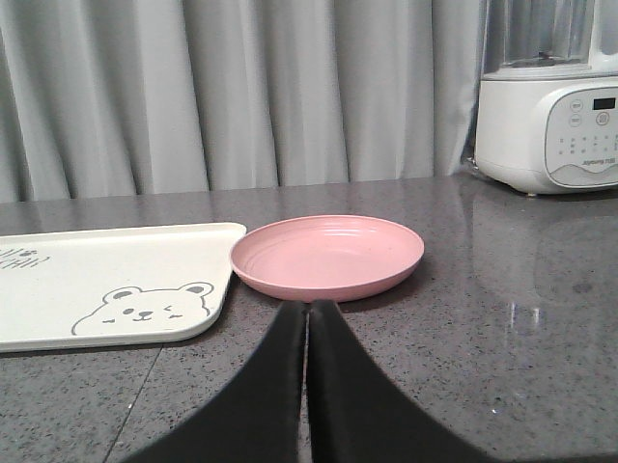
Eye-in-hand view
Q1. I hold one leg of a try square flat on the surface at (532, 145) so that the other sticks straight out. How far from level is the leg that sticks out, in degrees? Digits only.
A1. 3

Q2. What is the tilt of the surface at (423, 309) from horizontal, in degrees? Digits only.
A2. 0

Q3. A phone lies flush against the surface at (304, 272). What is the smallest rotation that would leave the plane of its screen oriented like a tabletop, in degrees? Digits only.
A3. 1

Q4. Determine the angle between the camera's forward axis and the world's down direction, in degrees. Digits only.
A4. 71

